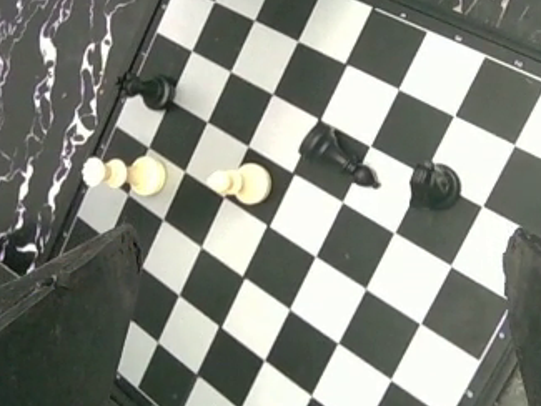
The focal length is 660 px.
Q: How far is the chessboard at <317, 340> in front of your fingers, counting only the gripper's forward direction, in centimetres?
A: around 8.1 centimetres
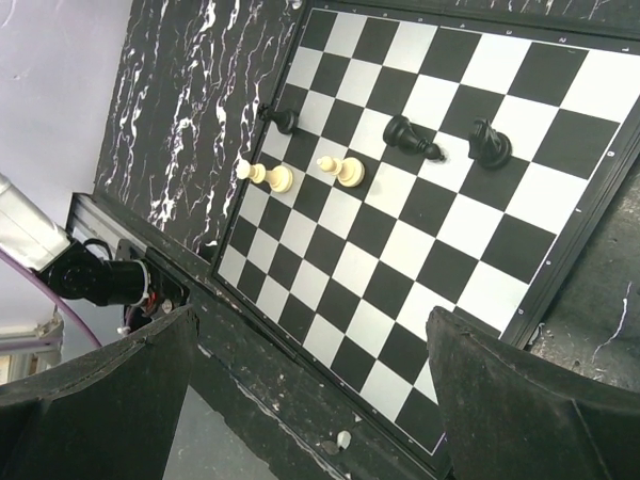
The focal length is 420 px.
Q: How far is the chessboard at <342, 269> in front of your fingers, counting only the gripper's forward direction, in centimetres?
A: around 14.5 centimetres
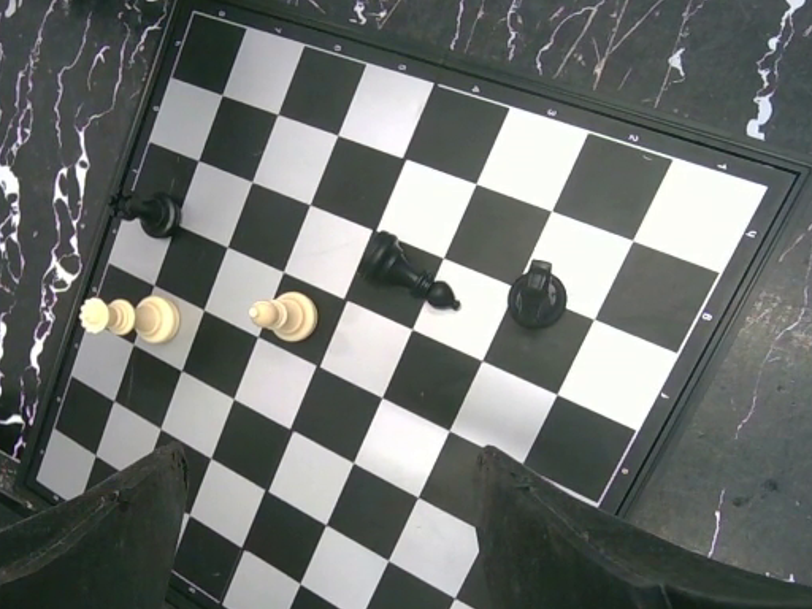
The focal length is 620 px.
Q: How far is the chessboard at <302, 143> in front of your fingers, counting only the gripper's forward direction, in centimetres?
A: around 20.8 centimetres
